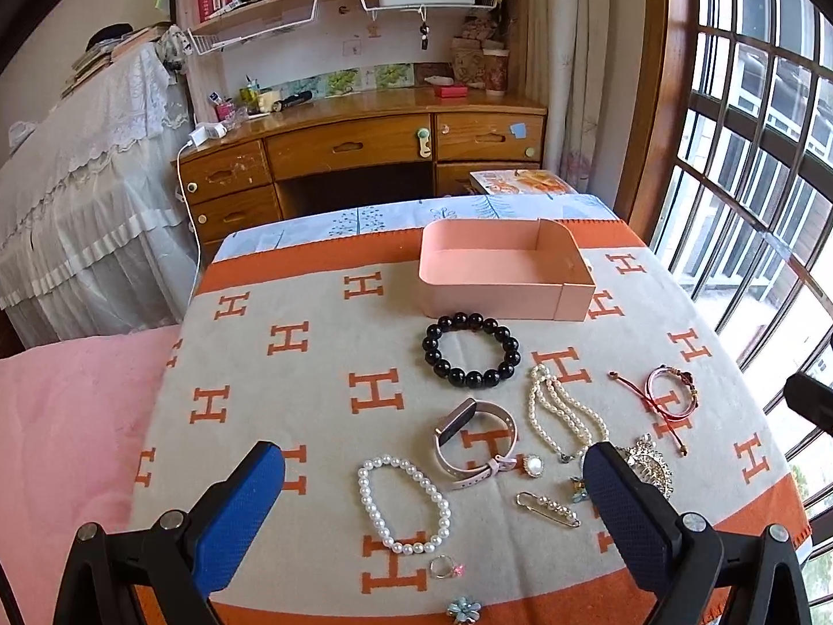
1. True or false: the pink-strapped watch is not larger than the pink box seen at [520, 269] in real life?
true
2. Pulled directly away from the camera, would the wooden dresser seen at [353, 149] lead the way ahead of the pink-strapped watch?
yes
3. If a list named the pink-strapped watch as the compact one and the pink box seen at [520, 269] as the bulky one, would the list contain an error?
no
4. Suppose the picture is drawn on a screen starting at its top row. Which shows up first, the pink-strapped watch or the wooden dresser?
the wooden dresser
